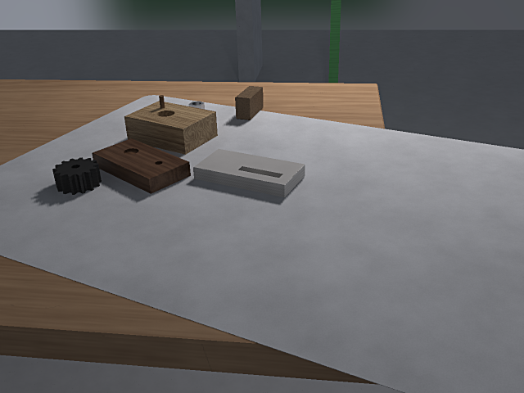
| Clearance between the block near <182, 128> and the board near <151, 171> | 0.9 inches |
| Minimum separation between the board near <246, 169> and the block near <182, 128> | 1.7 inches |
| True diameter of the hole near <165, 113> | 0.9 inches |
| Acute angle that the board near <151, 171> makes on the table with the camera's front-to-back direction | 47 deg |
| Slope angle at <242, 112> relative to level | 90 deg |
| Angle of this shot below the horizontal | 28 deg |
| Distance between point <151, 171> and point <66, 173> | 3.4 inches |
